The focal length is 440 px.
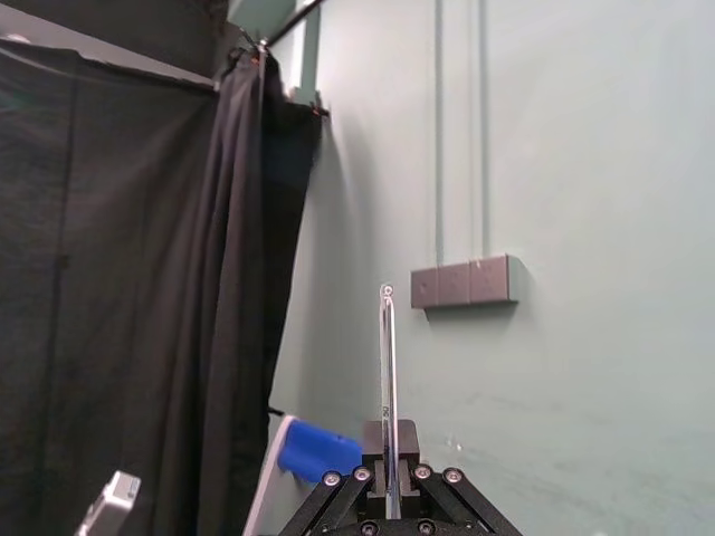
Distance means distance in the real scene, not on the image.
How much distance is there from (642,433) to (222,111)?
127.0 cm

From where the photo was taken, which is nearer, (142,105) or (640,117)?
(640,117)

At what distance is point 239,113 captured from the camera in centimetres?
119.5

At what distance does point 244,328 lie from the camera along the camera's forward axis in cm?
105.4

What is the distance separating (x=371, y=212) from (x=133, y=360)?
77.4 cm

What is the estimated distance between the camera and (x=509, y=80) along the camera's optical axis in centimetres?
90.8

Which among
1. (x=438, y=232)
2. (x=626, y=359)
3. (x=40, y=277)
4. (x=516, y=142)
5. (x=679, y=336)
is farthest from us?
(x=40, y=277)

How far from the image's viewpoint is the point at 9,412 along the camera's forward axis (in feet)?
3.522

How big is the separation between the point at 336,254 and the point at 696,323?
94.8cm

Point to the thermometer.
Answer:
(388,357)

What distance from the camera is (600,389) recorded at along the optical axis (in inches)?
27.10

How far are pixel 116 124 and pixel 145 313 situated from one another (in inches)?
21.78

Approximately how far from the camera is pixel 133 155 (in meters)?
1.268

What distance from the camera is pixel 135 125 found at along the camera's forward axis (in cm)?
128.1

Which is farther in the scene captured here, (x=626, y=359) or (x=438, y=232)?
(x=438, y=232)

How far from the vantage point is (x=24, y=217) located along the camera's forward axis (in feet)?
3.722

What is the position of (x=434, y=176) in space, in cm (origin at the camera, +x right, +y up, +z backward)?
(17.3, 23.6, -105.8)

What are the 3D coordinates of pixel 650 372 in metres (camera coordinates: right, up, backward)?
(0.421, -0.142, -0.635)
